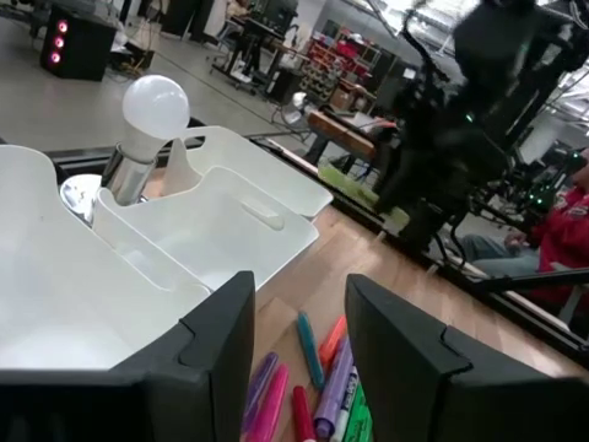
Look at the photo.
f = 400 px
The sideways direction that takes the gripper toward the purple marker located at (330, 404) is right.
the on-screen vertical direction for getting the purple marker located at (330, 404) to the teal marker located at (306, 330) is up
